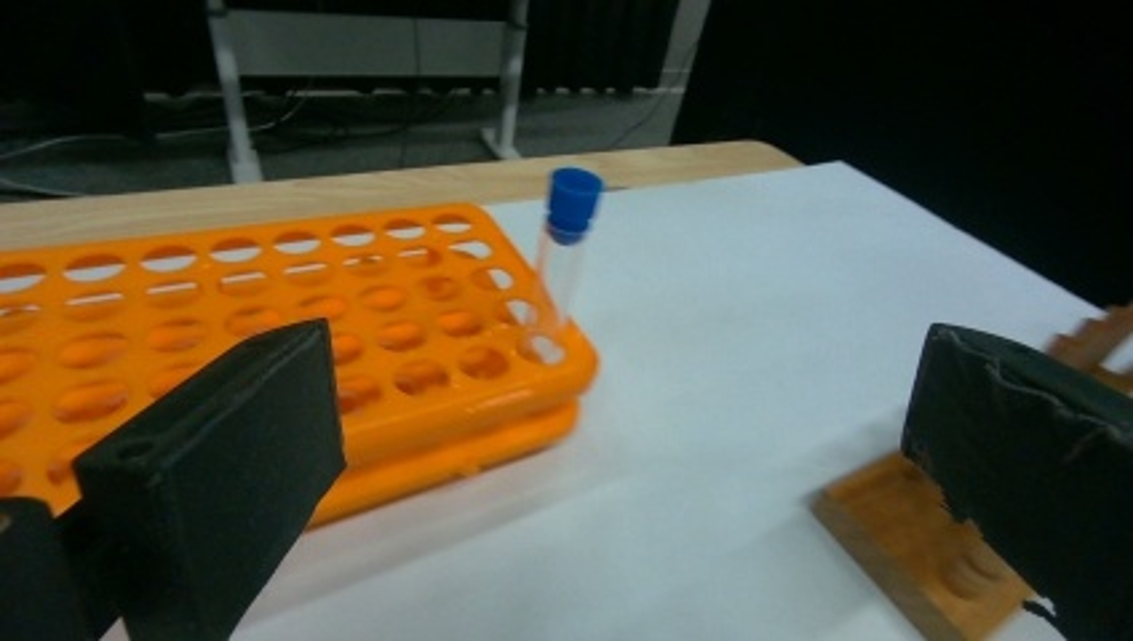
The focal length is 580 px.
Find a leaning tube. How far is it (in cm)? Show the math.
Position in the image: (562, 260)
Edges: (535, 260), (582, 269)
Size in pixels = sqrt((582 - 535)**2 + (269 - 260)**2) = 48 px
Real size ~ 1.6 cm
Depth = focal length * real size / size in pixels = 580 * 1.6 / 48 = 19.3 cm
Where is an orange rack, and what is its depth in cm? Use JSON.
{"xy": [412, 409], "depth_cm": 18.4}
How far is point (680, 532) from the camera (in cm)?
22.1
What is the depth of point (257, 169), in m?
1.504
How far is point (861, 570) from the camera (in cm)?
22.2
